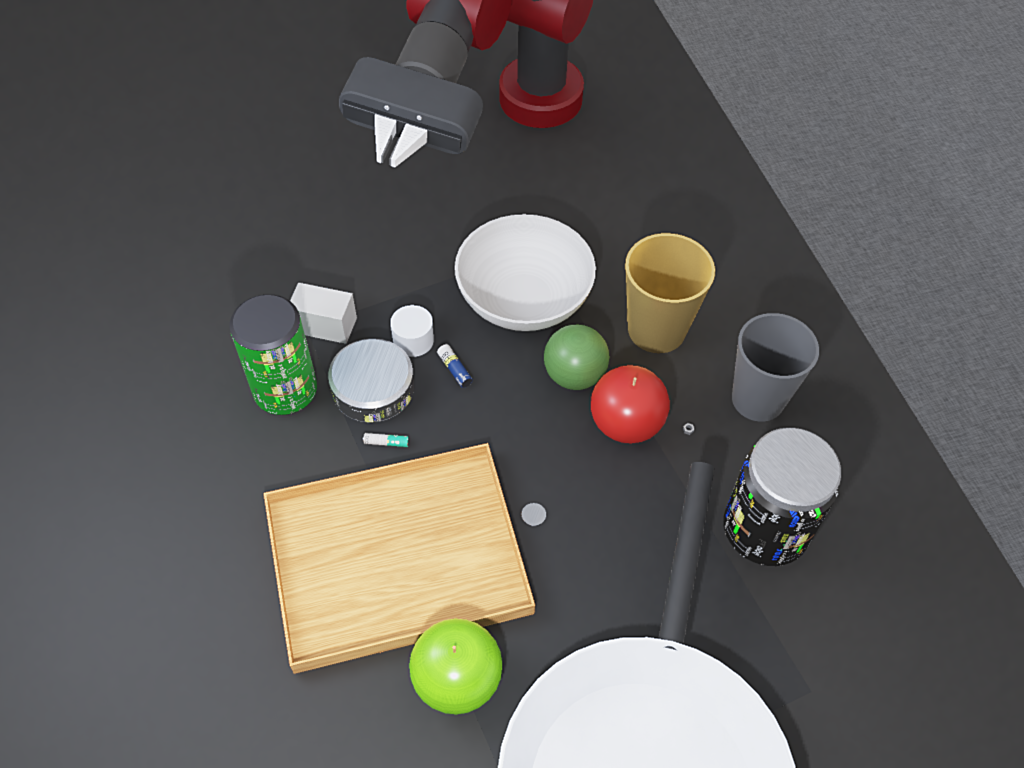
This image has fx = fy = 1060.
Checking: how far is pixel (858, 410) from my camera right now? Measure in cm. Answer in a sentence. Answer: In camera coordinates, pixel (858, 410) has a depth of 109.2 centimeters.
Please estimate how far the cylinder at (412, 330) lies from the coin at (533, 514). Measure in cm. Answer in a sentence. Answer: As the crow flies, the cylinder at (412, 330) to the coin at (533, 514) is 23.5 centimeters.
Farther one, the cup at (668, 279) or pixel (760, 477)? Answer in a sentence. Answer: Depth comparison of the cup at (668, 279) and pixel (760, 477): the farther is the cup at (668, 279).
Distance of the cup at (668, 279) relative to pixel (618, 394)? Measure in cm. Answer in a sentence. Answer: The cup at (668, 279) lies at a distance from pixel (618, 394) of about 17.5 centimeters.
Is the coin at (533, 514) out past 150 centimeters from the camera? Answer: No
